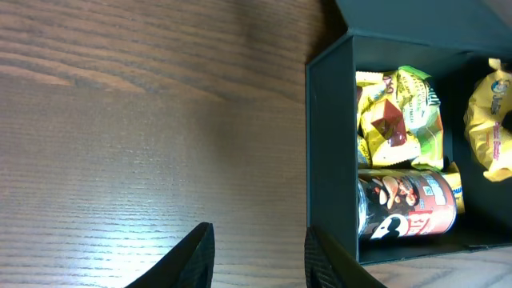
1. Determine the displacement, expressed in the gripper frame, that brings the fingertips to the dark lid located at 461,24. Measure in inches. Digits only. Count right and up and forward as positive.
[7.8, 2.6, 8.1]
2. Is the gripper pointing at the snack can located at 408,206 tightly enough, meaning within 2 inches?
No.
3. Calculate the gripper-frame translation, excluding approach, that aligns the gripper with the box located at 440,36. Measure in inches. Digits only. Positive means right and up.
[6.4, 2.3]
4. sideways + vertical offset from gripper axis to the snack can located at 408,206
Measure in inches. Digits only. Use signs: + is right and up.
[5.0, -2.8]
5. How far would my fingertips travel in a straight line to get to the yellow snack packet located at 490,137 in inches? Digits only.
9.8
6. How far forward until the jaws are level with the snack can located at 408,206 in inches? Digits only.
4.0
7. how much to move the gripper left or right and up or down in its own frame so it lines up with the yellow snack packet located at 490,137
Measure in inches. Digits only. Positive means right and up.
[8.1, -0.9]
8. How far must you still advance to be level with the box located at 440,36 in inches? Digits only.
7.0
